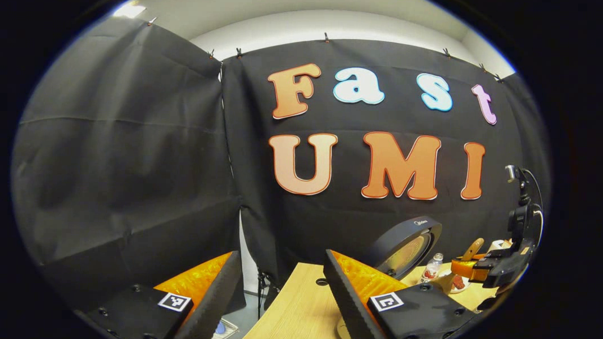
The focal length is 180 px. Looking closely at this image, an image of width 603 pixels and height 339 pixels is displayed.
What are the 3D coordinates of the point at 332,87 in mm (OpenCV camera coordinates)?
(156, -438, 765)

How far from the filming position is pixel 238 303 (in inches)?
37.70

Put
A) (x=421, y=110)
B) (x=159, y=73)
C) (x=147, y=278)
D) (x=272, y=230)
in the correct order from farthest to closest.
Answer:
(x=272, y=230), (x=421, y=110), (x=159, y=73), (x=147, y=278)

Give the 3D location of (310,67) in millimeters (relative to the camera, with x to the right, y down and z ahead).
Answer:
(63, -589, 786)

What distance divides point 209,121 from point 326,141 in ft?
1.89

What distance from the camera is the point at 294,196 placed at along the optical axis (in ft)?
2.89

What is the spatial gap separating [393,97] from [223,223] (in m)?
1.04

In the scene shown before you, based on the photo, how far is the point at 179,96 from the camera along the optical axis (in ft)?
1.93

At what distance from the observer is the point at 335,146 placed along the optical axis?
77.0 cm

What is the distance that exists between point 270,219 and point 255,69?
3.264ft

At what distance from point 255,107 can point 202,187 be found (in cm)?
55.0

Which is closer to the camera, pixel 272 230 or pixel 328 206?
pixel 328 206

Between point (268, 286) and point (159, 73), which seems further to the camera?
point (268, 286)

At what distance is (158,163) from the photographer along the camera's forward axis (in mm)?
473

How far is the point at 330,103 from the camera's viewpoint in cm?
77.1

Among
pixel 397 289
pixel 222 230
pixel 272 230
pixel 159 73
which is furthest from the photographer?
pixel 272 230

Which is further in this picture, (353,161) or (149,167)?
(353,161)

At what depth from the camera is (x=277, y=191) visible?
0.93 meters

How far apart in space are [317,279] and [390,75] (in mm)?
1104

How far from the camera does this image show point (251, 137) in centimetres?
92.7

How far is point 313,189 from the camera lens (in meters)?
0.83

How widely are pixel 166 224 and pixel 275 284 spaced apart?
3.167ft

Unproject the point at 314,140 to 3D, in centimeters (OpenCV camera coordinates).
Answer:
(6.0, -14.9, 79.6)
